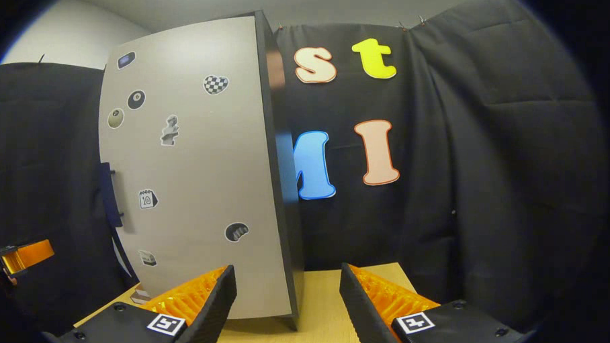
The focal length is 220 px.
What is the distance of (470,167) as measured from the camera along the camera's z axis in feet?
2.189

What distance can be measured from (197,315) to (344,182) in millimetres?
882

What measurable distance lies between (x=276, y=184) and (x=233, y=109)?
178mm

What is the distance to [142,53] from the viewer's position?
1.013 feet

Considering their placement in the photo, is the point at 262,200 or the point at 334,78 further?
the point at 334,78

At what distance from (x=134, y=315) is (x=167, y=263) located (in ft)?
1.439

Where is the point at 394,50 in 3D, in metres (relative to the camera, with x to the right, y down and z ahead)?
(0.505, -0.759, 0.928)

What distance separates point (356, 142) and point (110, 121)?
896mm

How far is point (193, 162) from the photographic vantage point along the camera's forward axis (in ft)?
1.177

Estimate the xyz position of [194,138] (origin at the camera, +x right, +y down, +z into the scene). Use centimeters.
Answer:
(-20.2, -7.1, 35.4)

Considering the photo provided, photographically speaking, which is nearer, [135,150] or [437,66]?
[135,150]

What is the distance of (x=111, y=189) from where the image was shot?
0.331 m

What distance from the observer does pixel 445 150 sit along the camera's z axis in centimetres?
80.9

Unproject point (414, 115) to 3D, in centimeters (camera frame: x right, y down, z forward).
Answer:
(52.8, -30.9, 90.4)

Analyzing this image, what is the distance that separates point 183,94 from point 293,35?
90.9 centimetres

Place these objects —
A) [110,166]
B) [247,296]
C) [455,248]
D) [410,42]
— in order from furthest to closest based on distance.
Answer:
[410,42] → [455,248] → [247,296] → [110,166]

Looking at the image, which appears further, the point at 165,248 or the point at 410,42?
the point at 410,42

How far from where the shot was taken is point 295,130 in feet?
2.988

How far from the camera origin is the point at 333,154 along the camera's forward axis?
3.025 feet

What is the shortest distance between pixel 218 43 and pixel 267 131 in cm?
24.3

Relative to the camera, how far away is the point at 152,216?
358 millimetres

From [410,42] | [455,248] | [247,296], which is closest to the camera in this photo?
[247,296]

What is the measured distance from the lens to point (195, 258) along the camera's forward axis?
381mm
